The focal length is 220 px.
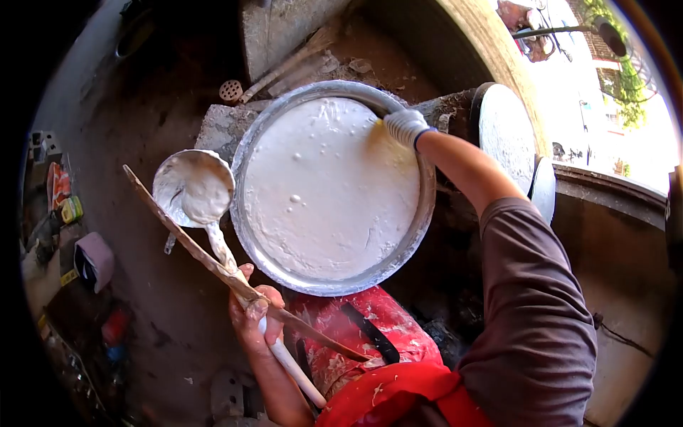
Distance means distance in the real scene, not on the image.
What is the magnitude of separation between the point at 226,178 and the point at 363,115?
1.293 ft

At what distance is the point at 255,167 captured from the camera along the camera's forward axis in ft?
1.421

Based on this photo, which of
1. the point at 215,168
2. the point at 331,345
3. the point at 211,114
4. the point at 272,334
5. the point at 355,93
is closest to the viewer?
the point at 215,168

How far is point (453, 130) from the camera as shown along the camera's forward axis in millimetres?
498

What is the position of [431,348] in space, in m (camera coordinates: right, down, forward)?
(0.188, 0.298, 0.420)

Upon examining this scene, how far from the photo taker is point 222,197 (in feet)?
0.683

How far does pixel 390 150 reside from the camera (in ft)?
1.747

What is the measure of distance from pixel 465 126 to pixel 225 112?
698 mm

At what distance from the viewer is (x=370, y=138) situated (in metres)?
0.503

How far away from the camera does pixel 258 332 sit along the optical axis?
8.54 inches

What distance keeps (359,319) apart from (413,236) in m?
0.273

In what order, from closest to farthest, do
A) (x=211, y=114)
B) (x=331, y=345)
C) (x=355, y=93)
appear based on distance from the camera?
(x=331, y=345)
(x=355, y=93)
(x=211, y=114)

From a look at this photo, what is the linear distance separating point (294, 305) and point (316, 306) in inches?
3.72

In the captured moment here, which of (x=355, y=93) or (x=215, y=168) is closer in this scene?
(x=215, y=168)

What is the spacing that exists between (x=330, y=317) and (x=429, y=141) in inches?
20.05

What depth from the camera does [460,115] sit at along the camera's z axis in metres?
0.473

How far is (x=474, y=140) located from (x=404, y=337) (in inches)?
19.18

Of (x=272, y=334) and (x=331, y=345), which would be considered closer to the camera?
(x=272, y=334)

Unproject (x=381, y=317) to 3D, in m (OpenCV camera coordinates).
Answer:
(0.081, 0.252, 0.524)

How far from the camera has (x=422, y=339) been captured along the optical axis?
437 mm

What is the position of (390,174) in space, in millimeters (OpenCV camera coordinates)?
(104, -121, 555)

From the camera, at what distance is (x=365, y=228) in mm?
568

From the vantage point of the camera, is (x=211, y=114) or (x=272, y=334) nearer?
(x=272, y=334)
